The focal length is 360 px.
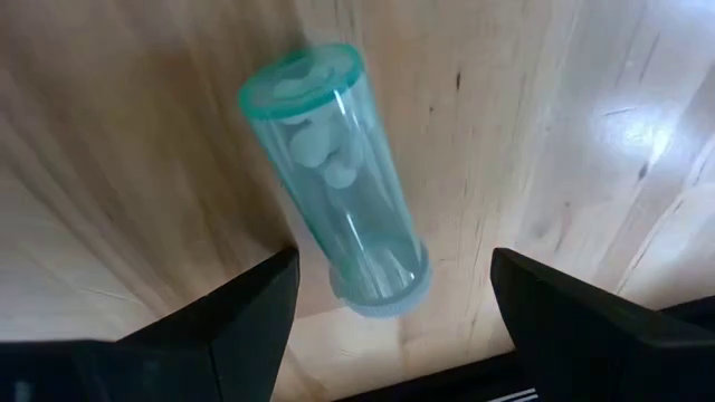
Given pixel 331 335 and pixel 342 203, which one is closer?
pixel 342 203

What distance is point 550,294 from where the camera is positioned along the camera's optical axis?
77 millimetres

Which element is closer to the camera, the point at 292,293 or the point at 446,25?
the point at 446,25

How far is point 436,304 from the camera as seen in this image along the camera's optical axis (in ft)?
0.453

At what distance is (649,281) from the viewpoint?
0.550 ft

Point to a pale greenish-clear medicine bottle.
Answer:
[333,168]

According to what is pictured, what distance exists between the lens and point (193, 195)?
0.082 m

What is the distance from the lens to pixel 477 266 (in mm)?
127

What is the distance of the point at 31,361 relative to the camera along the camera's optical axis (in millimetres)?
35

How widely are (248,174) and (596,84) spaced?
0.279ft

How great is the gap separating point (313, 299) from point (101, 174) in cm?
6.9

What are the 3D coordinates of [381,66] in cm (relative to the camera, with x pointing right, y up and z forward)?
(0.3, 2.7, 7.2)

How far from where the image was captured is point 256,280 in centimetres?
8.3

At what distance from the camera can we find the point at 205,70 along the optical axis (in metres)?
0.065

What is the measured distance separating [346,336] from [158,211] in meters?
0.085

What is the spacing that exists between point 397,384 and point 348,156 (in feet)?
0.498

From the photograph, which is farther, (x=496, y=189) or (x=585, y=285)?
(x=496, y=189)

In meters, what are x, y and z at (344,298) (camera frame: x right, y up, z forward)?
(-0.006, -0.027, 0.101)
